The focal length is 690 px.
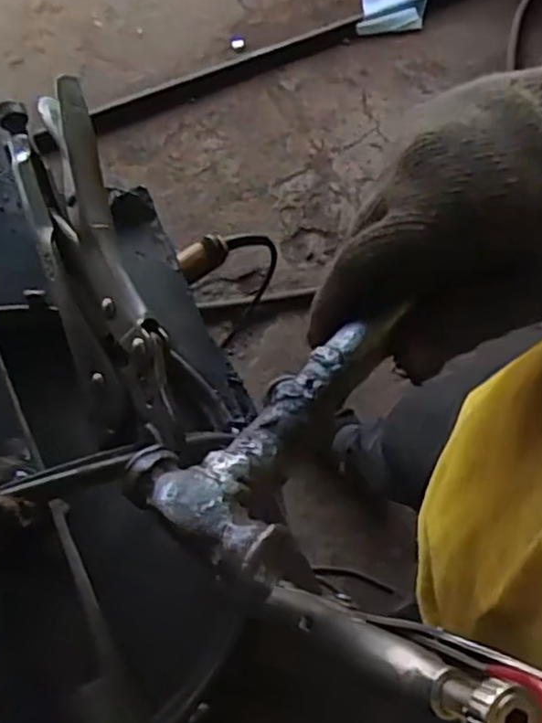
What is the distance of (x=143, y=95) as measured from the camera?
1365 mm

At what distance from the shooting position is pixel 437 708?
0.164 meters

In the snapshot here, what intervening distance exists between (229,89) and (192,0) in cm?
25.1

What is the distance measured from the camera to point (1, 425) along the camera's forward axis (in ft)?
0.838

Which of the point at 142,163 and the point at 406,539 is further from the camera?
the point at 142,163

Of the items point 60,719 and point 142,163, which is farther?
point 142,163

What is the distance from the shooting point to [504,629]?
9.57 inches

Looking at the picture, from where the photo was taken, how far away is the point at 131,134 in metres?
1.332

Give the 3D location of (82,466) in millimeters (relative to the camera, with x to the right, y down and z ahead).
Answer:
(-67, 38, 245)

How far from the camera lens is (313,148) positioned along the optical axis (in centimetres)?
137.4

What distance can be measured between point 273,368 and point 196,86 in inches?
23.07

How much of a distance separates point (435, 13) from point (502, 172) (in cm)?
142.9

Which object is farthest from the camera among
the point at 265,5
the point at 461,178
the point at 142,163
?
the point at 265,5

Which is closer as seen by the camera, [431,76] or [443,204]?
[443,204]

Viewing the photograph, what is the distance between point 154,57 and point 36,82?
9.54 inches

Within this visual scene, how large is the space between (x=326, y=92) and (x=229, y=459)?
131.6cm

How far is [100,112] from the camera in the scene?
132.8 cm

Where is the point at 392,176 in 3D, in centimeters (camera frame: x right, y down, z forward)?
(4.4, -6.8, 25.7)

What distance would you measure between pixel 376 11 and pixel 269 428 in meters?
1.435

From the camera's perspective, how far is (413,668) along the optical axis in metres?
0.171

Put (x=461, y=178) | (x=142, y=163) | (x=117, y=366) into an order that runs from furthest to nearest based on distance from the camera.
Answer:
(x=142, y=163) > (x=117, y=366) > (x=461, y=178)

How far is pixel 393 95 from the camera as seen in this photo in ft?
4.667

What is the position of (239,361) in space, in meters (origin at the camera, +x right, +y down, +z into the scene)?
(-0.058, 0.000, 1.245)
